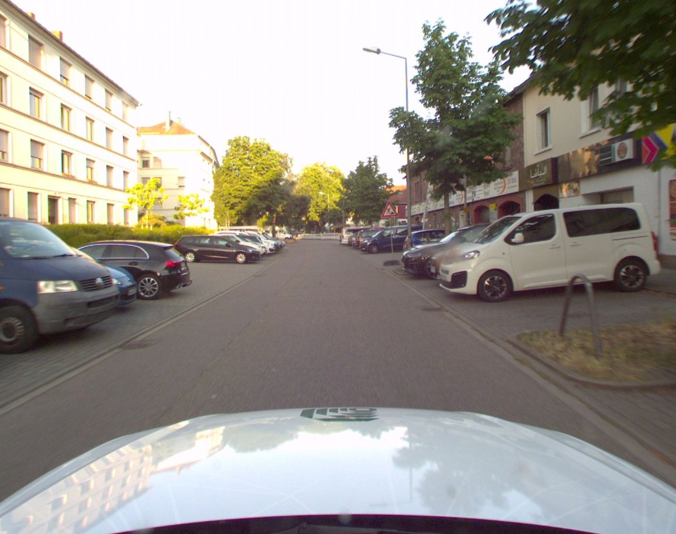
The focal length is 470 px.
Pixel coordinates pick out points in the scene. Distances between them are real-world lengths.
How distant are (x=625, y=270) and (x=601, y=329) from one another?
4486 mm

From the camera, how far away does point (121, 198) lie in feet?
129

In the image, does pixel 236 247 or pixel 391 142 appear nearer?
pixel 391 142

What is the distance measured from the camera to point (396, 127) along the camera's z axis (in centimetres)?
1724

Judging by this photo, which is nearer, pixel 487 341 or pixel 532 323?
pixel 487 341

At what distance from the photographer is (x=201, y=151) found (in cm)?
6775

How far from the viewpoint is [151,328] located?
8.19 m

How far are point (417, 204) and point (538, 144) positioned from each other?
29.3 m

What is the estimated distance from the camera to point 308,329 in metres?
7.41

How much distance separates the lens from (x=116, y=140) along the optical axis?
3831 centimetres

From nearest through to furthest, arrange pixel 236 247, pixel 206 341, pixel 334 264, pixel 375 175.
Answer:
pixel 206 341, pixel 334 264, pixel 236 247, pixel 375 175

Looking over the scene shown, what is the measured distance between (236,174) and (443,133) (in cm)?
2385

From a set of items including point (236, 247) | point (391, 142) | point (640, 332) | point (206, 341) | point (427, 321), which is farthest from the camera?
point (236, 247)

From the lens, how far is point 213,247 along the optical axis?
24.6 meters

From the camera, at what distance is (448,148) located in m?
15.9

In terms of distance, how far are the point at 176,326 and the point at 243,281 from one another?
322 inches

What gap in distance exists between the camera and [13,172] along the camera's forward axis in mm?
24719

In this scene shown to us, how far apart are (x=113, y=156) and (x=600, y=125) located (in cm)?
3897

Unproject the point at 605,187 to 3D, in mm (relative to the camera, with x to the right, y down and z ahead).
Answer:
(8915, -2646, 15507)

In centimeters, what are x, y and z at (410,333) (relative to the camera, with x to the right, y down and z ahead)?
(110, 97, 720)

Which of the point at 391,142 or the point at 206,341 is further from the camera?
the point at 391,142

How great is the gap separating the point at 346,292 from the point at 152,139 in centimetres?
6503

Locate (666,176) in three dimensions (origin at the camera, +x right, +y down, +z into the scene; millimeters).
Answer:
(8963, -2444, 12686)
